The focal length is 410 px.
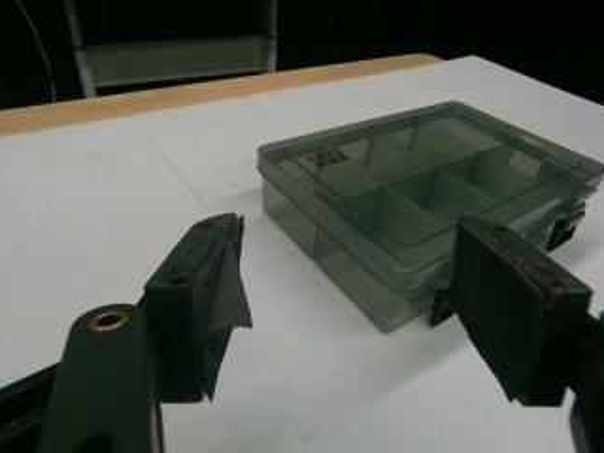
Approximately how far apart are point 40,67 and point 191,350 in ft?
5.569

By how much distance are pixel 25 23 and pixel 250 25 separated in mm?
877

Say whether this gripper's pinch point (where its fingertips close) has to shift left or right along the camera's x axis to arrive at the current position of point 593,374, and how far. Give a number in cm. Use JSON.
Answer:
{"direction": "right", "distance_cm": 3.5}

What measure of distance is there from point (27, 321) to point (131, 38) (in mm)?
1720

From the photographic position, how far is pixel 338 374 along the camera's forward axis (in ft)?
0.625

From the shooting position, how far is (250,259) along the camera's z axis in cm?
24.7

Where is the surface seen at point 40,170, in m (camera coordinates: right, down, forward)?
(-0.192, -0.041, 0.301)

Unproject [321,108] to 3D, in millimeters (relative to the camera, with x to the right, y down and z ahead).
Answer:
(21, -125, 435)

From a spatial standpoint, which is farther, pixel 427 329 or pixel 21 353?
pixel 427 329

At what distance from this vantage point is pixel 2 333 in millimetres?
192

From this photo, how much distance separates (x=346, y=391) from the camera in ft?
0.603

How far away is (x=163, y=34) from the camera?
5.521 feet

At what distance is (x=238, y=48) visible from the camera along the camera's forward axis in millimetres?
1794

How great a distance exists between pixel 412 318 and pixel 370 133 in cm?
15.0

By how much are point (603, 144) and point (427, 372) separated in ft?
1.272

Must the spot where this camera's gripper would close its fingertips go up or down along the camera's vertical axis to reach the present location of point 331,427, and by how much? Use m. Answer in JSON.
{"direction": "down", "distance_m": 0.076}

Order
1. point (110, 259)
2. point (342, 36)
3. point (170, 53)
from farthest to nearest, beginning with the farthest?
point (342, 36) > point (170, 53) > point (110, 259)

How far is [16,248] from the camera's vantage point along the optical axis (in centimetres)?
23.7

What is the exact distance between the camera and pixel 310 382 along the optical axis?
186mm

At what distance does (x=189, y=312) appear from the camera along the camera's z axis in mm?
70

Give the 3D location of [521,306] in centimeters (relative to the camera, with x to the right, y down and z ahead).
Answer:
(4.0, 1.4, 7.3)

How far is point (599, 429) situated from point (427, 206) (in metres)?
0.228

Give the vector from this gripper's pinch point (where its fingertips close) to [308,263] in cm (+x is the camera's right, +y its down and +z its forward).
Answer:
(-0.7, 1.5, 13.4)

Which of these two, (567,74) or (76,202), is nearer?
(76,202)

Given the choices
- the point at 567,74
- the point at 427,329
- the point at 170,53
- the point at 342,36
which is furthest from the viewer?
the point at 342,36

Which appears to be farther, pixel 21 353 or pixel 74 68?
pixel 74 68

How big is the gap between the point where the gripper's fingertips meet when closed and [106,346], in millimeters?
66
